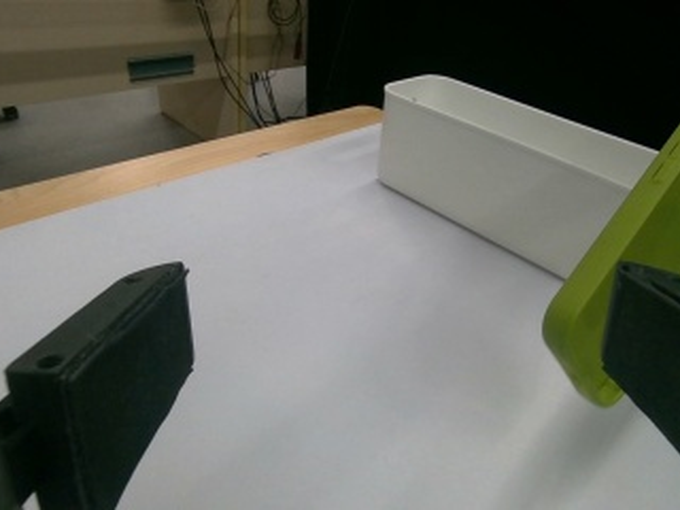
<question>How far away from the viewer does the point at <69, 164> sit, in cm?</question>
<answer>161.5 cm</answer>
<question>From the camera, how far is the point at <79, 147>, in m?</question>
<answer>1.715 m</answer>
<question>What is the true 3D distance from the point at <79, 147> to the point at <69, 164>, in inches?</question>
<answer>5.1 in</answer>
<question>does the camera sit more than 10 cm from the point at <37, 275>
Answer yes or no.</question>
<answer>Yes</answer>
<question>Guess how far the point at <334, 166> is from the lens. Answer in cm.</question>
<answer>48.6 cm</answer>
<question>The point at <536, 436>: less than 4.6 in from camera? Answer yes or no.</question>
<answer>No</answer>
